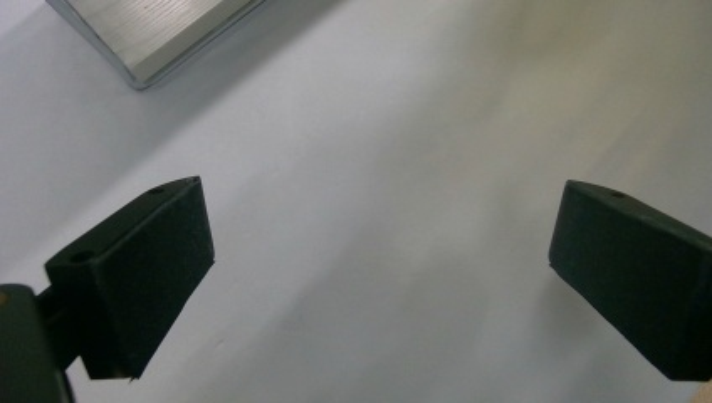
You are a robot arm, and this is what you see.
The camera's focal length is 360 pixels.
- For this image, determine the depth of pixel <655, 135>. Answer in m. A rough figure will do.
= 0.13
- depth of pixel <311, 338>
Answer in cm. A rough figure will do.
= 12
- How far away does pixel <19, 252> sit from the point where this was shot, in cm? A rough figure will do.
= 16
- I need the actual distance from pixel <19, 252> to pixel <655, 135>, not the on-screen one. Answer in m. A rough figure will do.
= 0.27
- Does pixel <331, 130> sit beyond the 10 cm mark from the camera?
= yes
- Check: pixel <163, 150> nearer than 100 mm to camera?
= no
